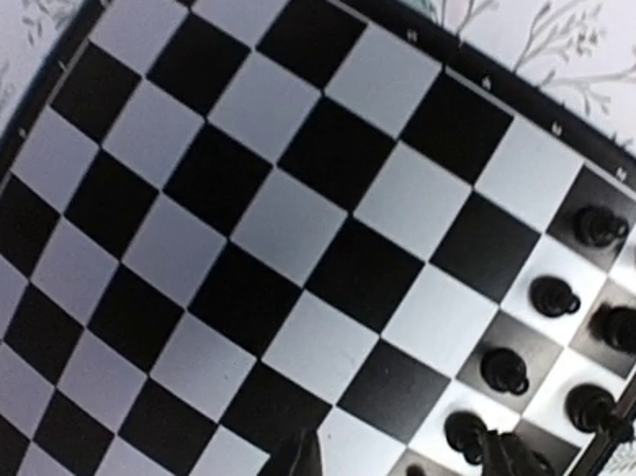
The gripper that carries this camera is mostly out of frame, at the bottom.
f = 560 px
In the gripper's forward direction, the gap from the tips to the board @ (x=265, y=215) measures 4.2 inches.
Right now, the black pawn @ (x=506, y=377) is 4.1 inches from the gripper tips.
I need to move sideways to line up with the board @ (x=265, y=215), and the move is 1.9 inches left.
